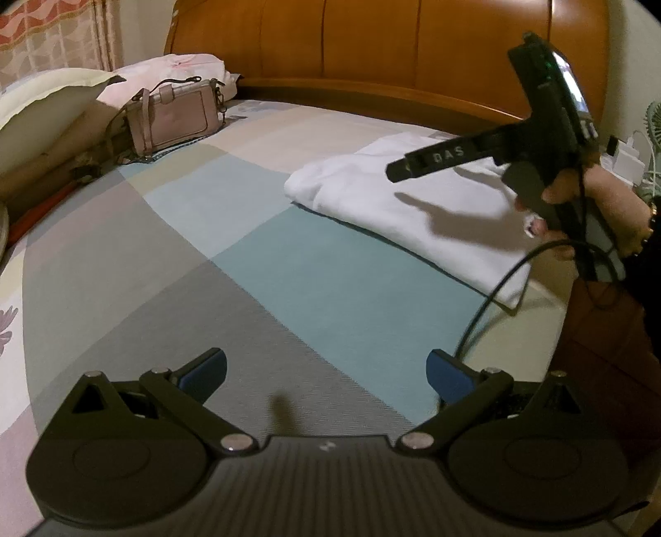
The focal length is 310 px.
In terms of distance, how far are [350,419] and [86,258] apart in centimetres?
35.7

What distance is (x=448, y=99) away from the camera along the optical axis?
50.7 centimetres

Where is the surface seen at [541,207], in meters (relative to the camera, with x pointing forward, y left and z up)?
(0.189, -0.164, 0.054)

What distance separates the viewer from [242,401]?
180 mm

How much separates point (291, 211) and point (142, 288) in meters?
0.176

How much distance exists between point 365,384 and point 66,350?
0.873ft

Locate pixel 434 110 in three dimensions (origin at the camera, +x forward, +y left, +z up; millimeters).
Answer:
(542, -223, 347)

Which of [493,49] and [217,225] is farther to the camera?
[493,49]

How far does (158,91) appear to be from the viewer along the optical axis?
502mm

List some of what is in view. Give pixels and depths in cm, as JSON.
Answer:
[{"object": "folded white cotton garment", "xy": [413, 215], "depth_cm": 28.4}, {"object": "pink leather handbag", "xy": [174, 116], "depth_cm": 53.6}]

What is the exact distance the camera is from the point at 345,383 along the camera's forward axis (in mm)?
187

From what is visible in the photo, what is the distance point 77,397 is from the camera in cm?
6.3

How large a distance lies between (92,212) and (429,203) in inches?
19.34

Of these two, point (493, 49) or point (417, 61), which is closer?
point (493, 49)

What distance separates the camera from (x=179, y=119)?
545 mm

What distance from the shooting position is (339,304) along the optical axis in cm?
23.4

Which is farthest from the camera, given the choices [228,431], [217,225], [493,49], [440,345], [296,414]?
[493,49]

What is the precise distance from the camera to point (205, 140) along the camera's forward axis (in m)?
0.564
